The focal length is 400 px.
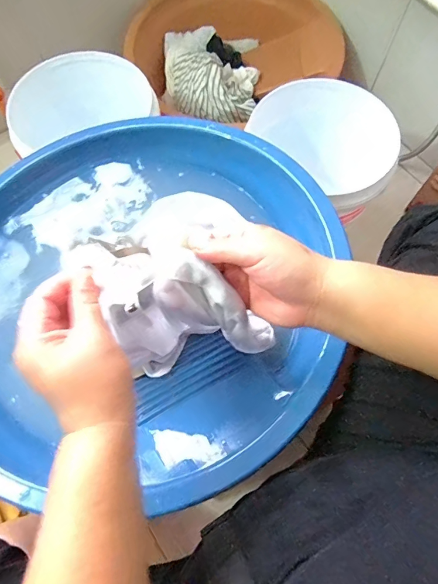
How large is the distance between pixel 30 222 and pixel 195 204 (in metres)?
0.232

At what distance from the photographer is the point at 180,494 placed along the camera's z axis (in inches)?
14.21

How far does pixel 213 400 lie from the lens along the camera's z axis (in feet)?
1.382

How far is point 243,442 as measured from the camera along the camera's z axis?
0.390m

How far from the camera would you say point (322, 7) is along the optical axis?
91.5 cm

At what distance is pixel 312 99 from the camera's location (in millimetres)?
721

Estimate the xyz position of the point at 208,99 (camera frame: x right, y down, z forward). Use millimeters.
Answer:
(-23, -417, 874)

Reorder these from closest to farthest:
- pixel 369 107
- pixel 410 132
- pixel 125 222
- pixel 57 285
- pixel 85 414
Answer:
pixel 85 414 → pixel 57 285 → pixel 125 222 → pixel 369 107 → pixel 410 132

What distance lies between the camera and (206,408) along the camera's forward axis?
16.40 inches

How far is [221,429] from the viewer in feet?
1.315

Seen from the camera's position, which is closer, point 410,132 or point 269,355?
point 269,355

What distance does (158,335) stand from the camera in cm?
40.6

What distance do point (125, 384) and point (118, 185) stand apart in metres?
0.381

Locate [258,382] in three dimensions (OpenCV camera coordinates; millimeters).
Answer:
(41, 94, 417)

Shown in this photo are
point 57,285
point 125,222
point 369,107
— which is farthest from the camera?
point 369,107

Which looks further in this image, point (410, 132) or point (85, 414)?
point (410, 132)

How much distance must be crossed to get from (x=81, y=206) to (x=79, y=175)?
46 millimetres

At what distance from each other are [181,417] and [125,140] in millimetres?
385

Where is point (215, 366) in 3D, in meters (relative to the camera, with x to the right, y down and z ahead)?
(-0.004, 0.082, 0.442)

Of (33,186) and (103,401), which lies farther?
(33,186)

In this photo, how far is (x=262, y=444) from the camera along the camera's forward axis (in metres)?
0.384

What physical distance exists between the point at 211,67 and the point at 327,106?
0.311 m

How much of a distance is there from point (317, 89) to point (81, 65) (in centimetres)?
42.5
